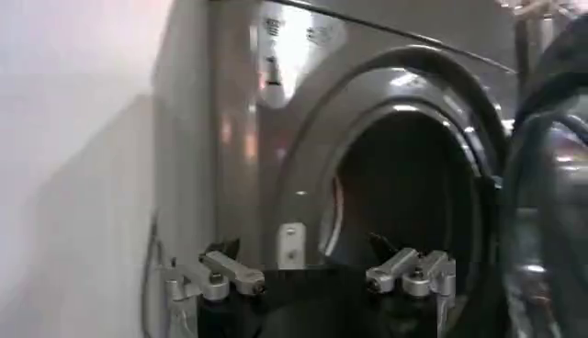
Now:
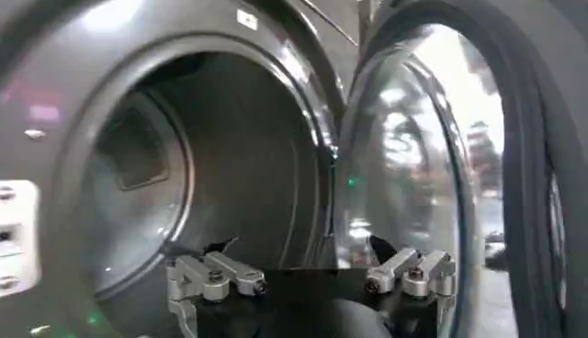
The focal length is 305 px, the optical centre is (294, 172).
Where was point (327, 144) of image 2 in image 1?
[487, 173]
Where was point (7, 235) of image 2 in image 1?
[293, 256]
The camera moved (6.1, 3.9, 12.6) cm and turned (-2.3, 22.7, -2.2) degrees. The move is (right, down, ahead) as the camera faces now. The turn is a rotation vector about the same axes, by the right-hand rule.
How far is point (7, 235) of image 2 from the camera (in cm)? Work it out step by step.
Same point in image 1: (293, 256)
Lens distortion: small
With the camera's turn undone = (293, 256) rotated by (2.3, -22.7, 2.2) degrees = (163, 247)
Shift in x = 163 - 7 = 156 px
Pixels from centre = 163 - 294 = -131 px
Depth = (focal length * move right - pixels from centre * move ahead) / shift = (305 * 6.1 - (-131) * 12.6) / 156 = (1860.5 - (-1650.6)) / 156 = 3511.1 / 156 = 22.5 cm
